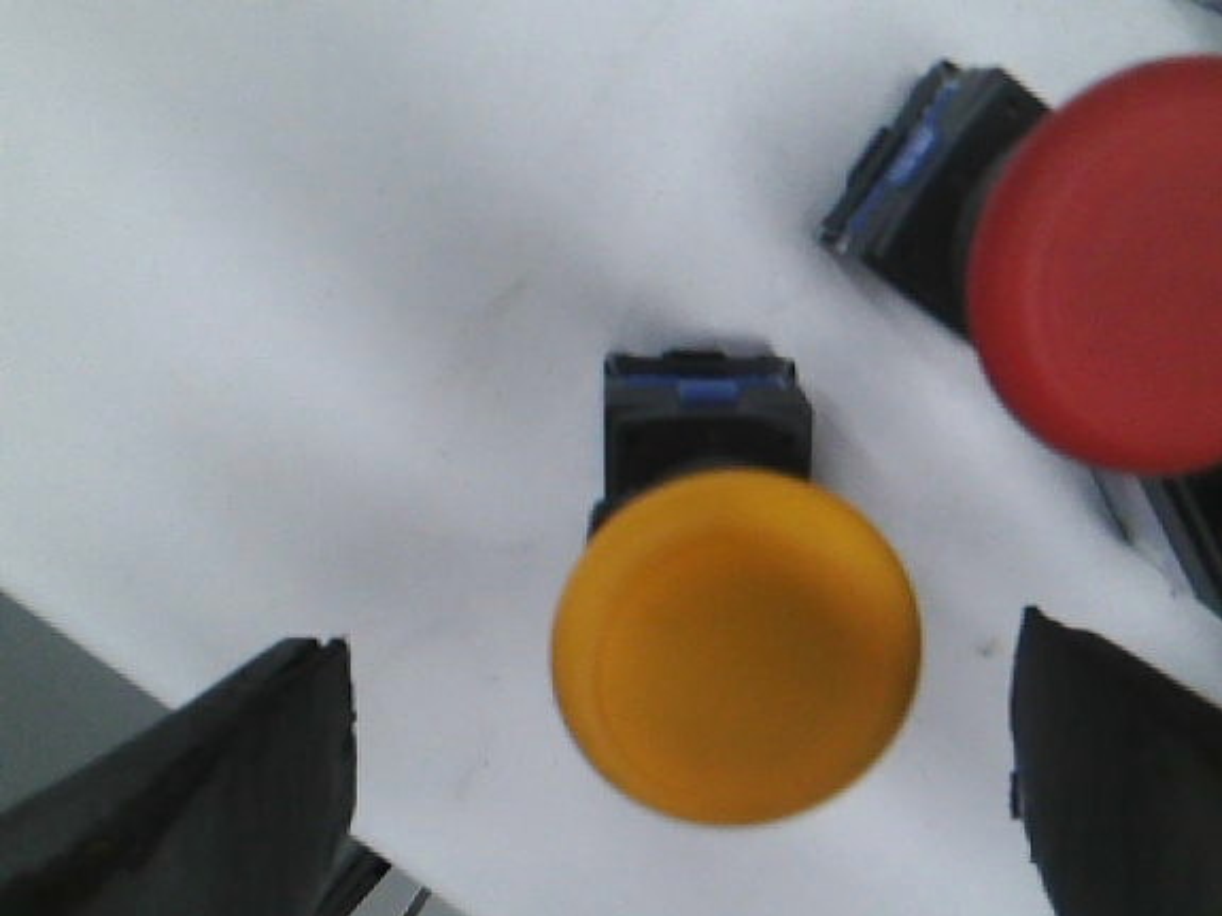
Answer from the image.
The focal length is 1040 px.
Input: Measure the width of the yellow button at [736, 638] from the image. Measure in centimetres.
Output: About 3.8 cm
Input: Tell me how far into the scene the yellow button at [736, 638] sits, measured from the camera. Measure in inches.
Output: About 4.1 in
